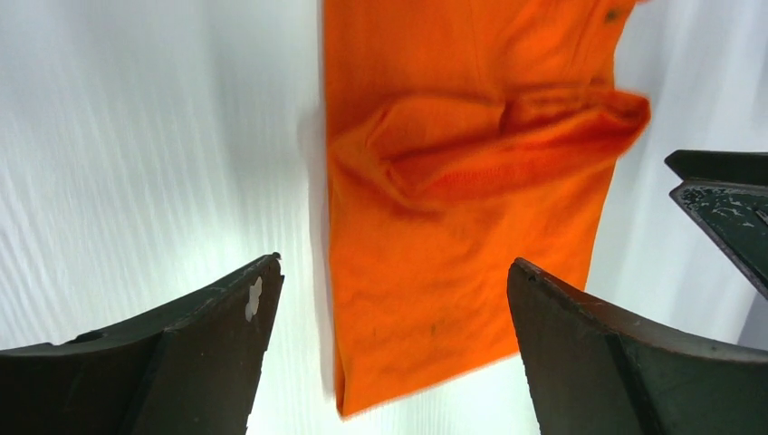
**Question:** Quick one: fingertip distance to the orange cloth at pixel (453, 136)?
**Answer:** Looks like 103 millimetres.

